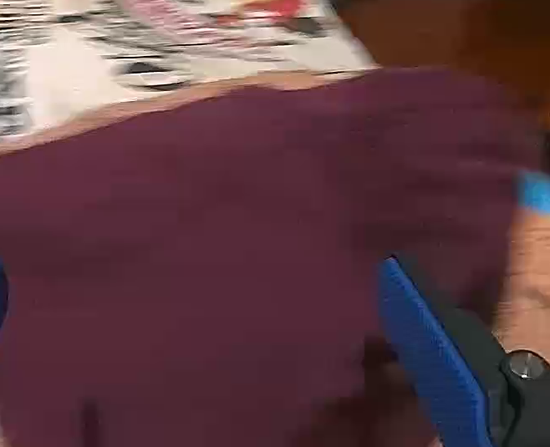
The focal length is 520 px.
Please determine how far apart pixel x=521, y=372 and pixel x=327, y=0 are. [m] Format: JSON
Answer:
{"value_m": 1.54}
Please determine how far apart pixel x=156, y=2 and pixel x=525, y=45 are. [m] Format: JSON
Answer:
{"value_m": 1.56}
Please determine how far apart pixel x=387, y=48 and pixel x=534, y=366 are. [m] Format: JSON
Answer:
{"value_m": 1.57}
How far is pixel x=521, y=372 from where the picture was taken in m? Format: JSON
Answer:
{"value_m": 0.08}
Pixel x=534, y=366 or pixel x=387, y=48: which one is farther away from the camera? Format: JSON
Answer:
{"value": "pixel x=387, y=48"}
